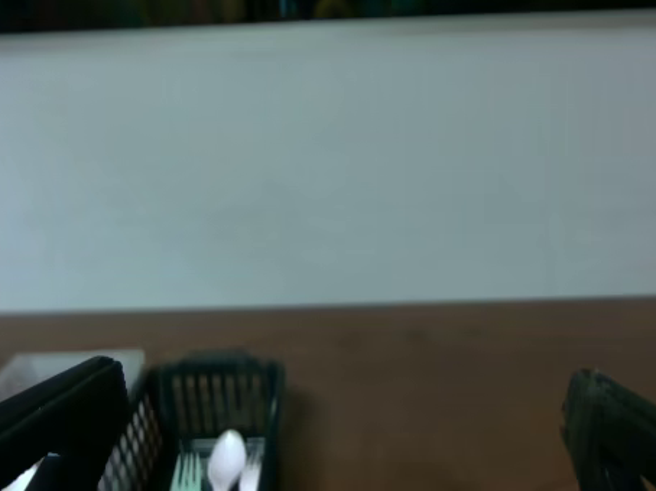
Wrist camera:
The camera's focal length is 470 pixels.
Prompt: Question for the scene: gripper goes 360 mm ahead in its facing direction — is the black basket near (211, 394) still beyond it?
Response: no

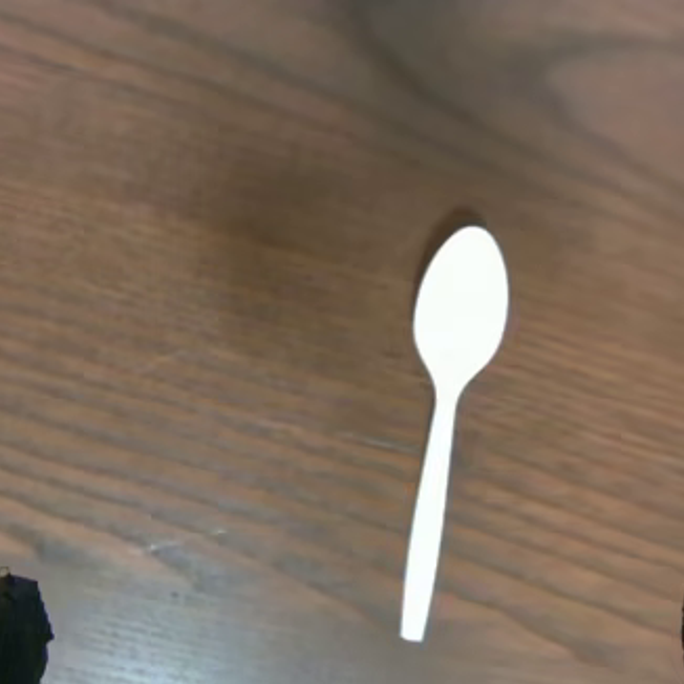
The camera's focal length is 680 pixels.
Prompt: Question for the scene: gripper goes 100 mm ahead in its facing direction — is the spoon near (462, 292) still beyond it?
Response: yes

